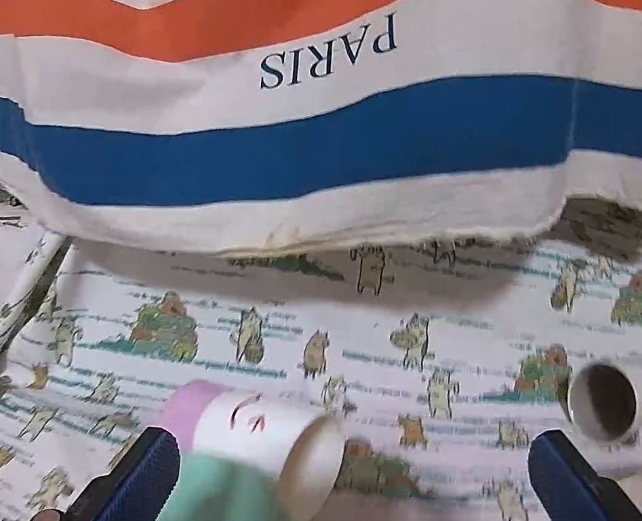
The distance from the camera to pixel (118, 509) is 7.2 centimetres.
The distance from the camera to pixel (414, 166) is 25.5 centimetres.
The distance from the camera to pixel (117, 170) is 30.8 centimetres.
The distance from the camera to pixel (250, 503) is 15.1 centimetres.
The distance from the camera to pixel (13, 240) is 41.7 centimetres.
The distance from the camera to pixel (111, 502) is 7.1 centimetres.
